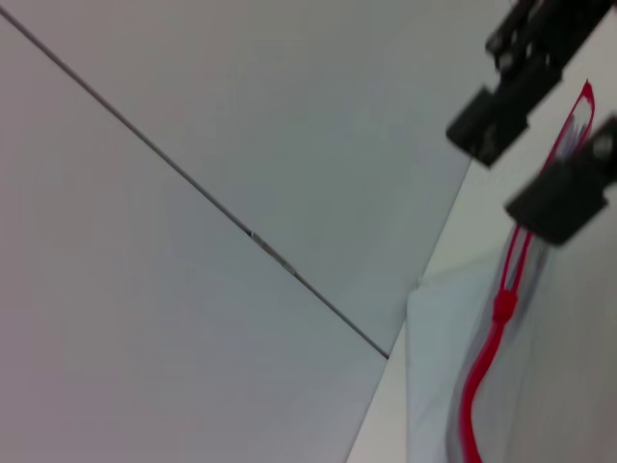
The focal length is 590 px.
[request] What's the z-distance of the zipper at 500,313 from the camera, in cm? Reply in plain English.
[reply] Approximately 39.8 centimeters.
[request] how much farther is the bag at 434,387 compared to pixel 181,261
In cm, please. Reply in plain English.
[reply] 6.3 centimeters farther.
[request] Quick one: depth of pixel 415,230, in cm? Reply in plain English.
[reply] Close to 50.6 centimeters.
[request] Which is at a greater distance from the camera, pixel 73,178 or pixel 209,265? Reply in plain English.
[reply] Pixel 209,265 sits farther back.
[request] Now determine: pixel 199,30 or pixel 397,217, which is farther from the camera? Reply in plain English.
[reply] The more distant is pixel 397,217.
